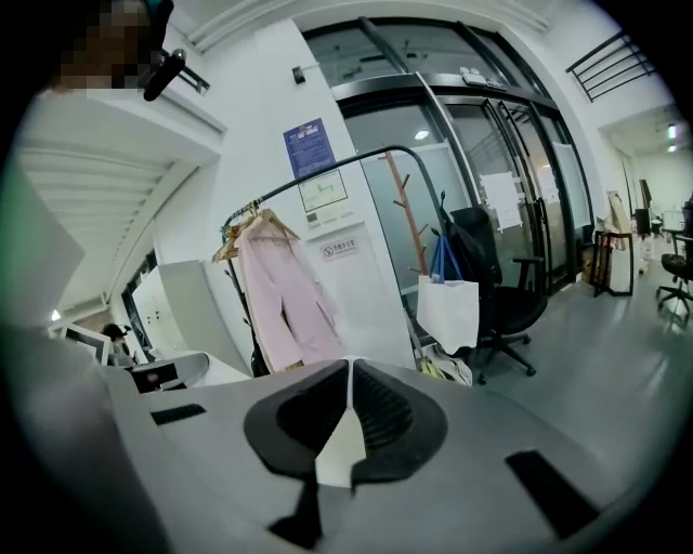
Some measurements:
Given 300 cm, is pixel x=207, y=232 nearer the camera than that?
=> Yes.
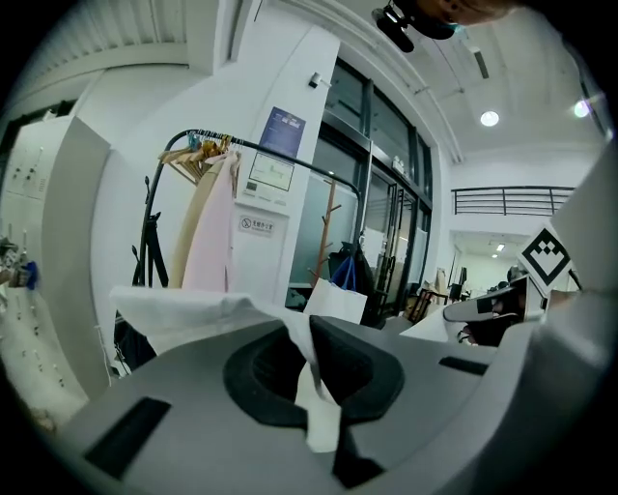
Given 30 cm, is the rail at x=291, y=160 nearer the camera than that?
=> No.
